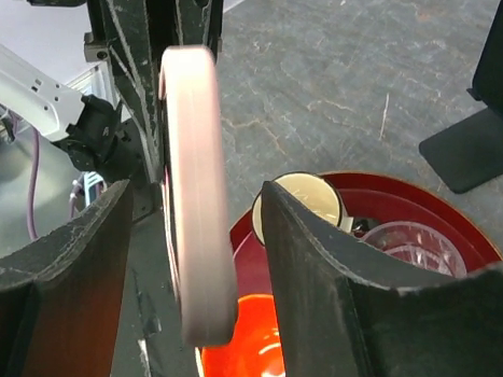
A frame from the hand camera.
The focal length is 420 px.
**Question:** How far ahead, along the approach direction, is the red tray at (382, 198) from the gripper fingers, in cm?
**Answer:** 15.7cm

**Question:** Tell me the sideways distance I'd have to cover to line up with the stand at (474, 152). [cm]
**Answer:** 28.7cm right

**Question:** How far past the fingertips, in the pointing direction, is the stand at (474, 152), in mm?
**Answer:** 184mm

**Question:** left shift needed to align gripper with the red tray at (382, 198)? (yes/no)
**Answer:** no

